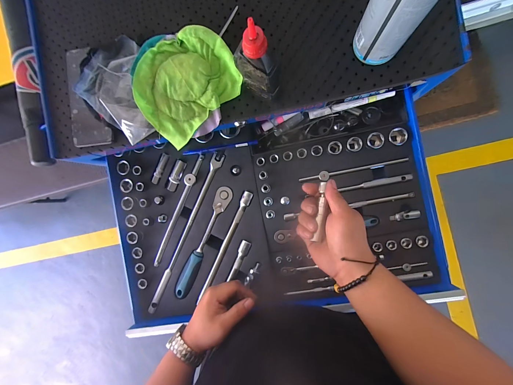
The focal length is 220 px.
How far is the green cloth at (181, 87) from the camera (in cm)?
35.5
